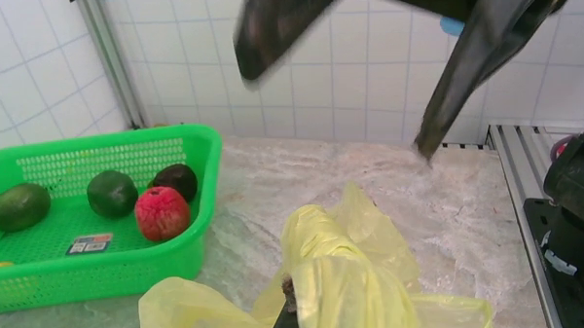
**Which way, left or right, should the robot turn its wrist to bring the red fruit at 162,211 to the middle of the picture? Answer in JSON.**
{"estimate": "left"}

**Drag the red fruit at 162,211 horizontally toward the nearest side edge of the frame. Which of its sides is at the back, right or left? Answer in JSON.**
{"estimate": "right"}

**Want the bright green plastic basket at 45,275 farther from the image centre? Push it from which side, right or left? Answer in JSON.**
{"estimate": "right"}

